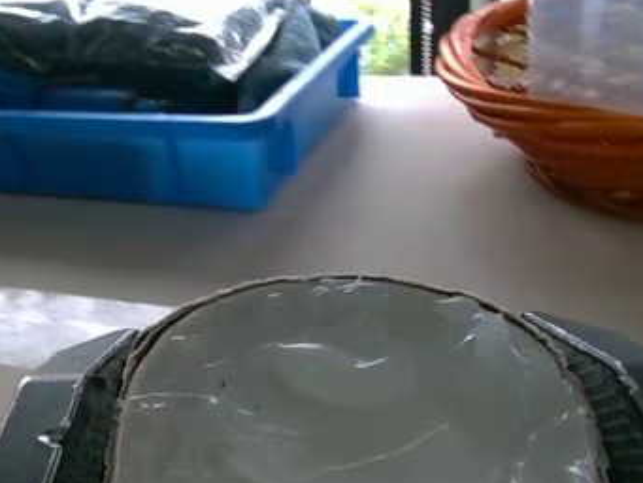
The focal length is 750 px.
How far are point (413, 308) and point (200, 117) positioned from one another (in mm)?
308

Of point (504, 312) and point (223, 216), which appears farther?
point (223, 216)

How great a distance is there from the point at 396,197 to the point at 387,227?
1.38 inches

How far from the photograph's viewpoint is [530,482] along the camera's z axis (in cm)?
6.9

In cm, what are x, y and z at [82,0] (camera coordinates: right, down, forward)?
(-15.1, -15.2, 46.1)

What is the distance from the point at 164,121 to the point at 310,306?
1.026 ft

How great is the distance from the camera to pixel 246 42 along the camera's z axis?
442 millimetres

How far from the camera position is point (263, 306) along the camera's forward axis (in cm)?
9.1

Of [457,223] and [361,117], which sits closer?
[457,223]

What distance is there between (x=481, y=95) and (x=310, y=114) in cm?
12.5

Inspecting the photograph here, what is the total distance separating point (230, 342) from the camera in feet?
0.281

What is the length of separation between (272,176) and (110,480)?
356 mm

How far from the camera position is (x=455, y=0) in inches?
28.37

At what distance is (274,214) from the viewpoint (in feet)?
1.341

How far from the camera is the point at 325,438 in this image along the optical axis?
77 mm

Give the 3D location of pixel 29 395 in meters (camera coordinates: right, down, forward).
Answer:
(-0.029, 0.015, 0.070)

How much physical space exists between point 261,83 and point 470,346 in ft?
1.217

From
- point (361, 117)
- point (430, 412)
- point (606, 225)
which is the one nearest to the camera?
point (430, 412)

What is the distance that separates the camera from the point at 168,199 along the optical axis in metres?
0.426

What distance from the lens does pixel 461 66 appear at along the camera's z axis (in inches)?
15.19

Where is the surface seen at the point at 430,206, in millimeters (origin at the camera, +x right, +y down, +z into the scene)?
(57, -18, 400)

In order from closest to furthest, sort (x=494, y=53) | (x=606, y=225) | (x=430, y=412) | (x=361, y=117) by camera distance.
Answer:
1. (x=430, y=412)
2. (x=606, y=225)
3. (x=494, y=53)
4. (x=361, y=117)

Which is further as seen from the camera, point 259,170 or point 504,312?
point 259,170
